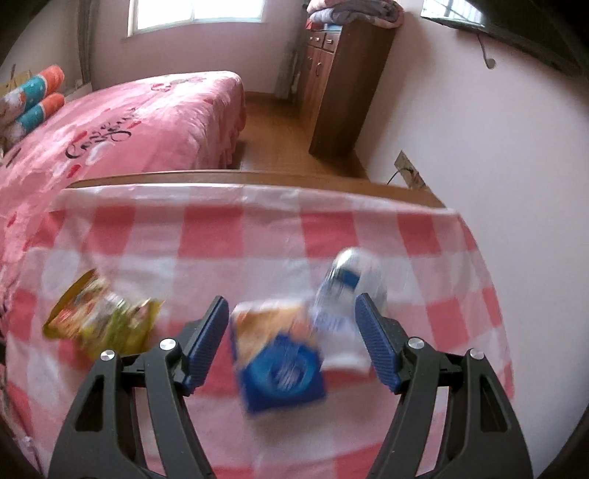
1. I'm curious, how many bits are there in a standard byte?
Eight bits
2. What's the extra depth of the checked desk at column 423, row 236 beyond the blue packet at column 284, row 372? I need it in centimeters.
11.2 centimeters
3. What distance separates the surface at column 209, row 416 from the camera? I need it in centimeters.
10.9 centimeters
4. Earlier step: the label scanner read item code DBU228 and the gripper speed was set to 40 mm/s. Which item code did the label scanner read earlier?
The label scanner read item code DBU228.
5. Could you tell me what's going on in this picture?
A robot gripper is held over a table with a red-and-white checked cover holding two packets and a bottle, with a pink-covered bed and a wooden cabinet in the room behind.
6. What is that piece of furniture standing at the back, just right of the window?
It is a brown wooden cabinet with folded fabric on top.
